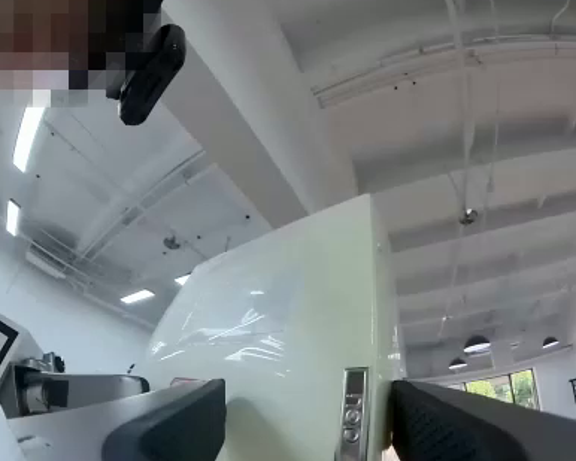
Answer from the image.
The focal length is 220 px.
What is the distance between the camera and point 352,163? Round it.
Answer: 242 centimeters
Find the real distance, not the image one, between point 415,291 and point 352,163. Round it.
Answer: 309 centimeters
distance from camera to point 400,139? Round it.
Answer: 214 centimeters
Quick one: depth of point 111,281? Round it.
Answer: 480 centimeters
Estimate the distance from the camera to point 415,291. Round it.
Answer: 399 centimeters
depth check: point 369,139 vs point 476,229, which is farther
Answer: point 476,229
Straight-line distance, point 476,229 to point 400,139? Round it.
Answer: 200 centimeters
